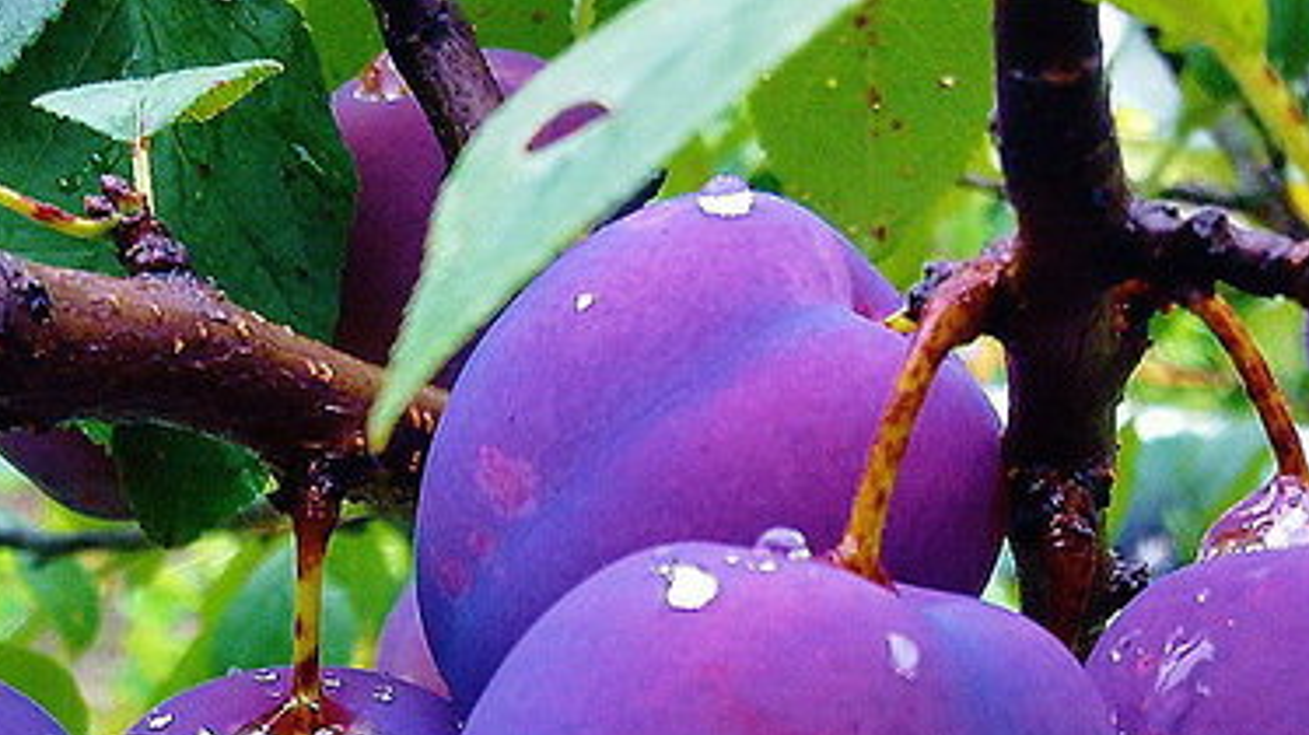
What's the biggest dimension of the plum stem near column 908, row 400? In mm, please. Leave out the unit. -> 22
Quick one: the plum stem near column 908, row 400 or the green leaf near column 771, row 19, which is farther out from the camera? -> plum stem
